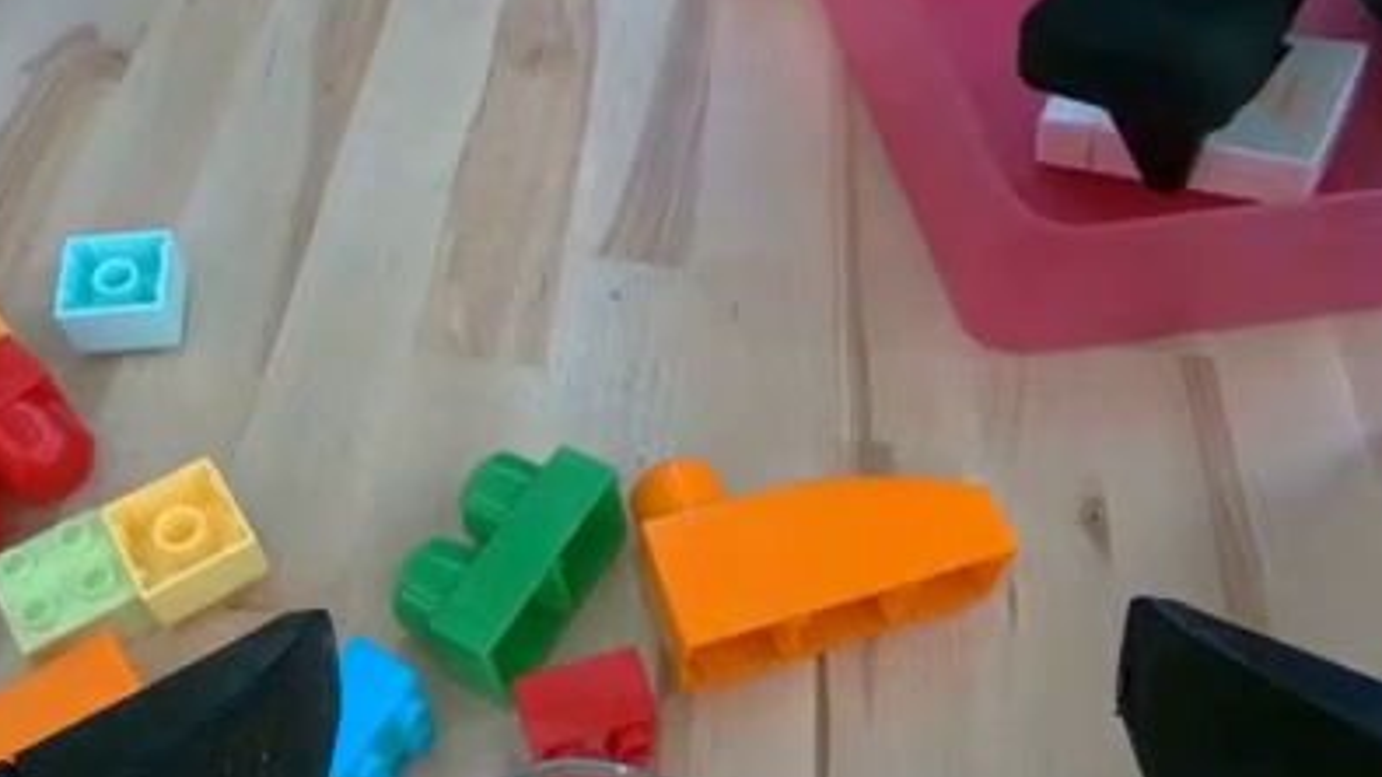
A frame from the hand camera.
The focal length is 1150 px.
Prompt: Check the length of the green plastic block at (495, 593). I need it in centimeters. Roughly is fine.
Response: 7

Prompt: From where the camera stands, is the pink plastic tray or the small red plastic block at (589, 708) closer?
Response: small red plastic block

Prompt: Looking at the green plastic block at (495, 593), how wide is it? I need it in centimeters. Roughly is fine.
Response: 4

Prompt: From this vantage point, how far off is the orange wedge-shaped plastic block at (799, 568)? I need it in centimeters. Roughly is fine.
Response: 30

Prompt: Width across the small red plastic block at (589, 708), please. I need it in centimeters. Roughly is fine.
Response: 3

